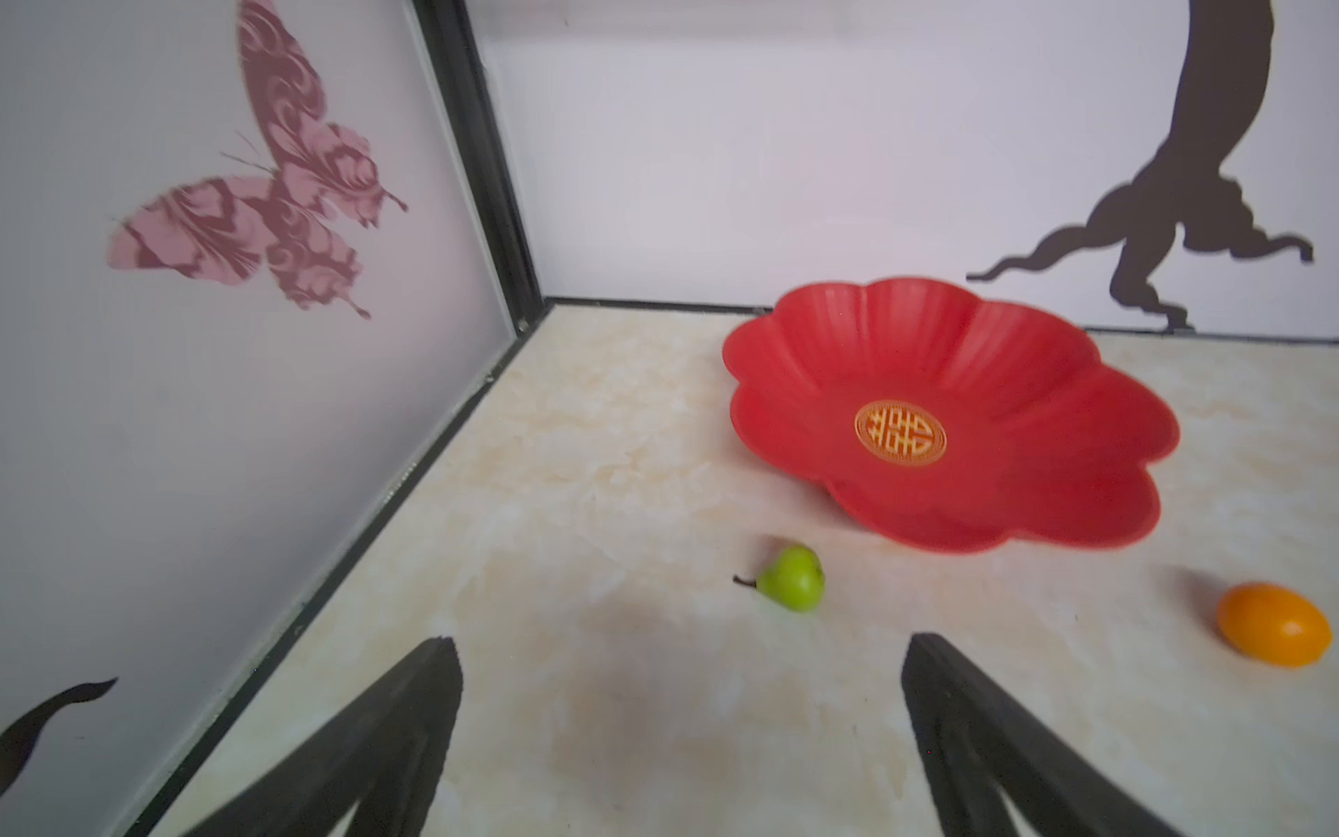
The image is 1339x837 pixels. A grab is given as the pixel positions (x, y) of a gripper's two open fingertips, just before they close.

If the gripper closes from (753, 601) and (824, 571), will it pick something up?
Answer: Yes

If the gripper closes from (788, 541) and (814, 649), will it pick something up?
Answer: Yes

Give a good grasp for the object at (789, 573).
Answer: [[743, 597], [835, 587]]

